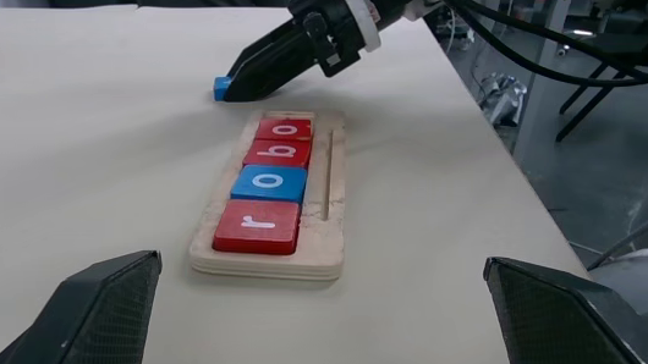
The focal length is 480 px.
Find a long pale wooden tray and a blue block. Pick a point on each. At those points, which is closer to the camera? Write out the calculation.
Long pale wooden tray: at (318, 259), depth ≈ 17.6 cm
Blue block: at (274, 183), depth ≈ 21.4 cm
Compare the depths: 17.6 < 21.4
Closer: long pale wooden tray
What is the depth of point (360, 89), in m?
0.349
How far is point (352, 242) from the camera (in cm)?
19.7
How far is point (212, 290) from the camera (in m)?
0.173
